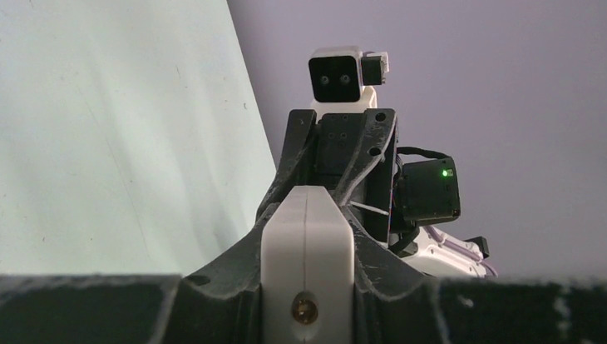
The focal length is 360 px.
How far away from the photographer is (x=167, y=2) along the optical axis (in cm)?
69.1

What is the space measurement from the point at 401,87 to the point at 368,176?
2.015 feet

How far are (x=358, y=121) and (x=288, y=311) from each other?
0.729 feet

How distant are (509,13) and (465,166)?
1.067ft

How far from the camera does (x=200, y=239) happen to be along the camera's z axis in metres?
0.637

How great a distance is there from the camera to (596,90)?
67.6 cm

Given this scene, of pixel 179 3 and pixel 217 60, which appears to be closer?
pixel 179 3

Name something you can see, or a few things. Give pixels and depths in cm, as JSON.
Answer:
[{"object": "remote", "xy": [307, 241], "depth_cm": 7.0}]

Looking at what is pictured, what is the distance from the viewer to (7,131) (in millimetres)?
408

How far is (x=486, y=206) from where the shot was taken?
0.797 m

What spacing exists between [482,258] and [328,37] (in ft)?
1.947

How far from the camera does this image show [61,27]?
491mm

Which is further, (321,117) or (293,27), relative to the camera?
(293,27)

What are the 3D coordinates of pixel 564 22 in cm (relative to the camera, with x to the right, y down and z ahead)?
(51.0, -29.1, 67.1)

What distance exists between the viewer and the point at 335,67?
0.950ft

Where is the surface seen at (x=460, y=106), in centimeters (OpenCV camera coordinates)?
(34.6, -14.5, 77.3)

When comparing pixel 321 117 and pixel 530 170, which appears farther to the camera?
pixel 530 170

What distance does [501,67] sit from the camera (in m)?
0.727
